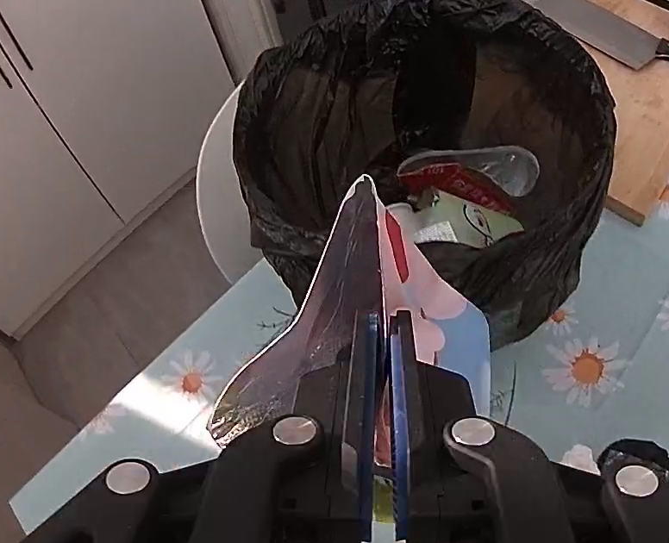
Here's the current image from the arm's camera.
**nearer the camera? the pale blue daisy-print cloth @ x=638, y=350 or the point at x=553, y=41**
the point at x=553, y=41

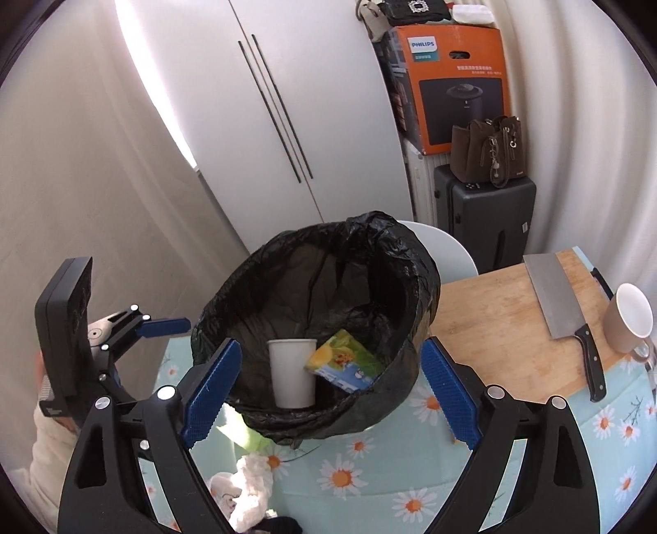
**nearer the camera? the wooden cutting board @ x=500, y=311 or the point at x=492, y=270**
the wooden cutting board @ x=500, y=311

